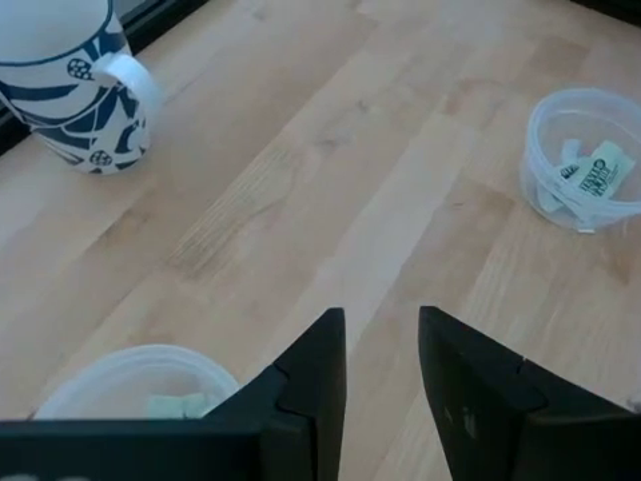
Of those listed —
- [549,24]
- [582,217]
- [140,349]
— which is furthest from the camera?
[549,24]

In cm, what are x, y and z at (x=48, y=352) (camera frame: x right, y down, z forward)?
(-16.5, 6.8, 26.7)

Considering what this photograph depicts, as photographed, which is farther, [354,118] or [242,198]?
[354,118]

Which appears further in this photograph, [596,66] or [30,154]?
[596,66]

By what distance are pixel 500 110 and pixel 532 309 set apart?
184 mm

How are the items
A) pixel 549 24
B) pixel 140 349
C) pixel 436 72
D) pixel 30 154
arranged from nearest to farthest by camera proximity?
1. pixel 140 349
2. pixel 30 154
3. pixel 436 72
4. pixel 549 24

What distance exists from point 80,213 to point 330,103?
0.699 feet

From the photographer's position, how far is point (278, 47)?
15.97 inches

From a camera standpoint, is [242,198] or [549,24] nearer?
[242,198]

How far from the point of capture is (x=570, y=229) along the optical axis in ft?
1.033

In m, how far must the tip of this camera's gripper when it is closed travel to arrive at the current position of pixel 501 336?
0.200

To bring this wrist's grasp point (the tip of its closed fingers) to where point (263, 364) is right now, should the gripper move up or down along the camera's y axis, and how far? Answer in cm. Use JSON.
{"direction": "down", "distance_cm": 5.5}

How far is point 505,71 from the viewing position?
39.7 centimetres

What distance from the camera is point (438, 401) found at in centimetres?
8.9

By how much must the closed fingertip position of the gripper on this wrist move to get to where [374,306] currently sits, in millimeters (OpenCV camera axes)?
(21, 23, 175)

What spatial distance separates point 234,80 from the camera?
38.4 centimetres

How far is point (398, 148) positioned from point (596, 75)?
0.724 feet

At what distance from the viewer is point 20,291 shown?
0.286 metres

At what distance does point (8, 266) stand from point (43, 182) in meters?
0.069

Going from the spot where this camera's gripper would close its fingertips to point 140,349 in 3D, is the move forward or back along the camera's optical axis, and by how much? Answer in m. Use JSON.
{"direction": "forward", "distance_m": 0.110}

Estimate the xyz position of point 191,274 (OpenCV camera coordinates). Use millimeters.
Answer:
(-86, 23, 293)

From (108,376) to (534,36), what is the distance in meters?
0.467

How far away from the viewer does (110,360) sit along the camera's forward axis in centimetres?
21.5

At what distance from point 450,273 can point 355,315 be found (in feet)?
0.242

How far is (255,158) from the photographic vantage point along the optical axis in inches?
13.46

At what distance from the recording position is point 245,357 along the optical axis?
266 millimetres

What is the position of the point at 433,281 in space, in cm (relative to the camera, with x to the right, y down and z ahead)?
(7.7, 2.8, 29.3)
